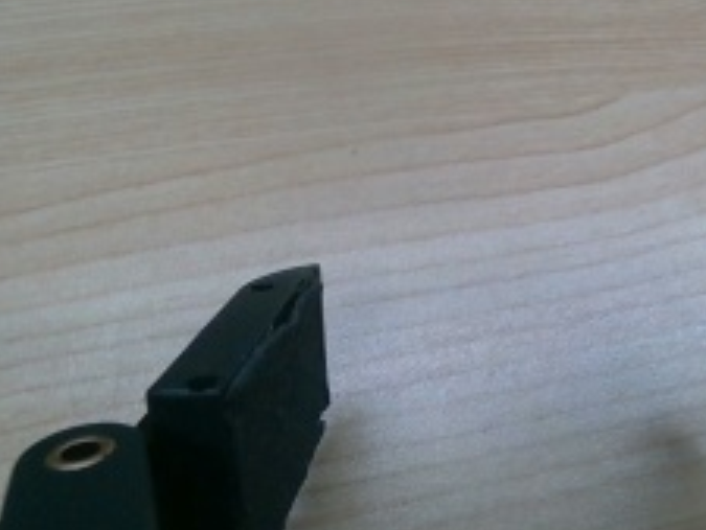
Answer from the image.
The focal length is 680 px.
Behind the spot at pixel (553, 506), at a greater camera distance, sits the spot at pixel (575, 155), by 3.6 cm.
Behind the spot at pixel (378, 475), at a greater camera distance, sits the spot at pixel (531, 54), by 4.6 cm.
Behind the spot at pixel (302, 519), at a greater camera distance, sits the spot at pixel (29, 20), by 7.0 cm.
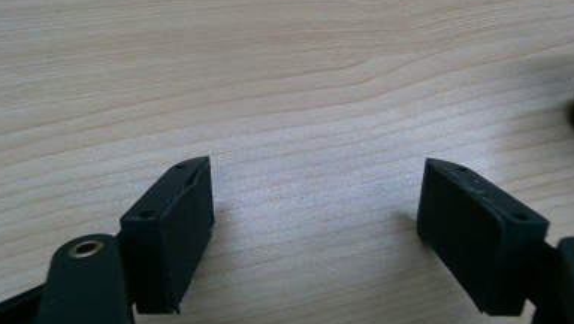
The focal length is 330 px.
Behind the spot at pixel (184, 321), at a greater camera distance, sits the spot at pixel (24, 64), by 4.9 cm.
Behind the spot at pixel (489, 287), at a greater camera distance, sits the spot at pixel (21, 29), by 8.9 cm.
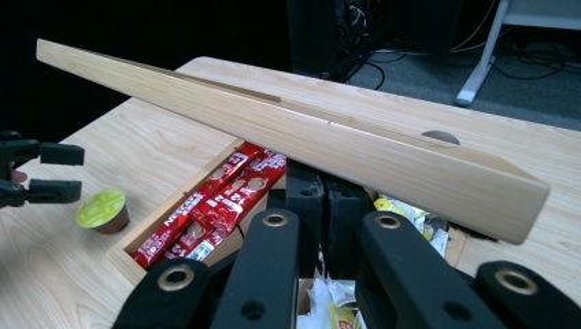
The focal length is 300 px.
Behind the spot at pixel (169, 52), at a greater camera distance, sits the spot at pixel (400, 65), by 66.1 cm.
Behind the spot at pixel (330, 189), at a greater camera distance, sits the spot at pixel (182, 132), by 39.3 cm.
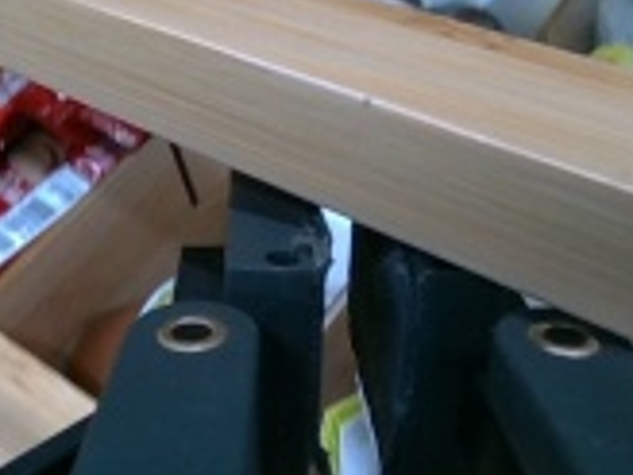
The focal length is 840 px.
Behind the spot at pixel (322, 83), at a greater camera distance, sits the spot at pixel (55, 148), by 15.0 cm.
